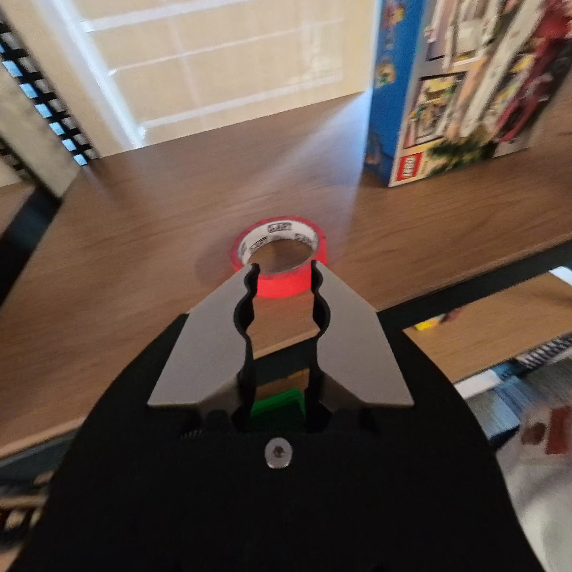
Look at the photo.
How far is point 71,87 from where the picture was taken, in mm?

The depth is 465mm.

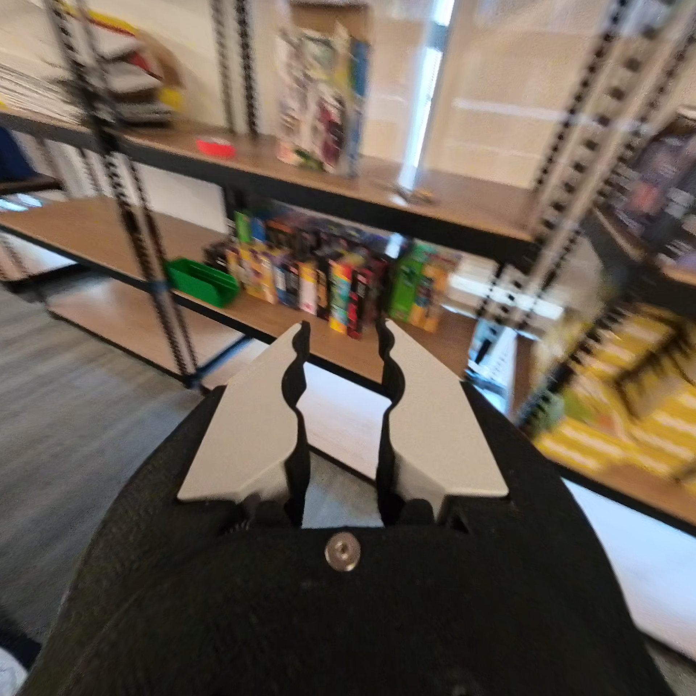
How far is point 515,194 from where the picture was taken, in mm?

The depth is 877mm.

